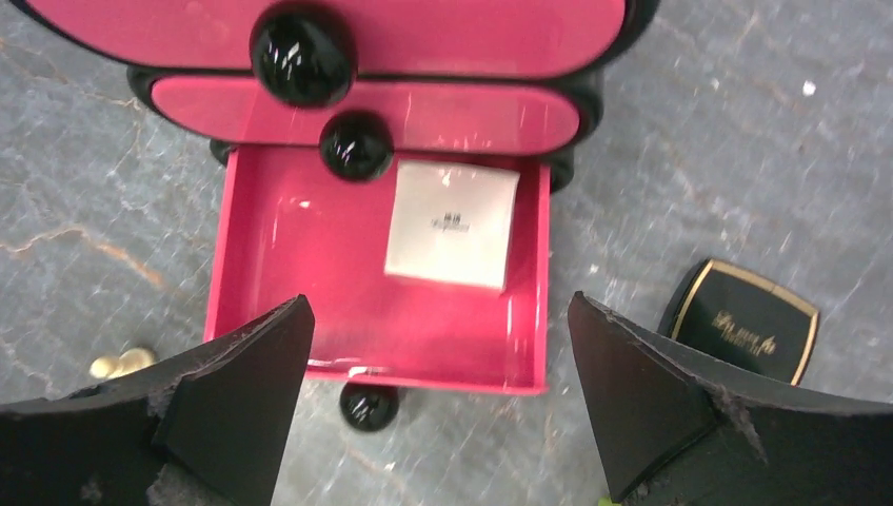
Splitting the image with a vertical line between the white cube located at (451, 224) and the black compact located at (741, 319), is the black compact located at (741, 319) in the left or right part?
right

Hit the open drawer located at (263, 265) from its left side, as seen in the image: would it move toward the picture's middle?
yes

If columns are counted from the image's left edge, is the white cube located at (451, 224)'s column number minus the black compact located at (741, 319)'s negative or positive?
negative

